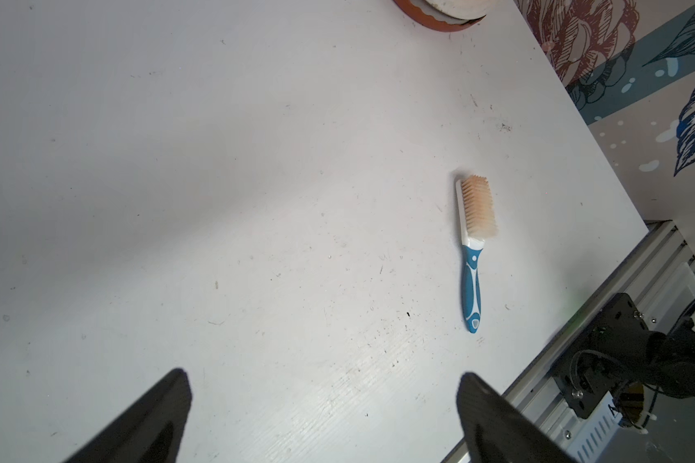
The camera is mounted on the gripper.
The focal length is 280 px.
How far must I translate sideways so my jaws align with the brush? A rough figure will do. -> 196 millimetres to the right
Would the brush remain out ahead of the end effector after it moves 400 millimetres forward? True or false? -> false
